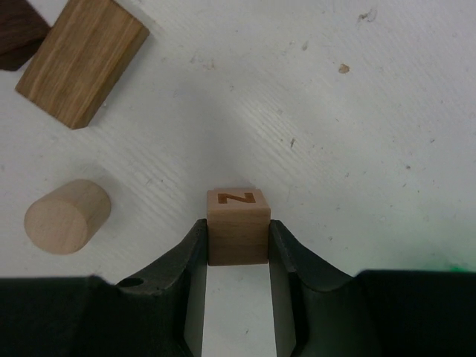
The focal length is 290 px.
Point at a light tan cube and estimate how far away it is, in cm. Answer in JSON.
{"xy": [238, 216], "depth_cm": 13.3}
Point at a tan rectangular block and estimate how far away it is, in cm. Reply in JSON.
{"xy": [82, 59], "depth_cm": 12.9}
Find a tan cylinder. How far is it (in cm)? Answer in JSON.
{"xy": [67, 216], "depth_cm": 13.3}
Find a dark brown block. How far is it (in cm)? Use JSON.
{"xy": [16, 33], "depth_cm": 12.7}
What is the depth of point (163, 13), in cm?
13.5
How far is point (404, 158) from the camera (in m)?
0.166
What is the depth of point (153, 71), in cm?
14.3
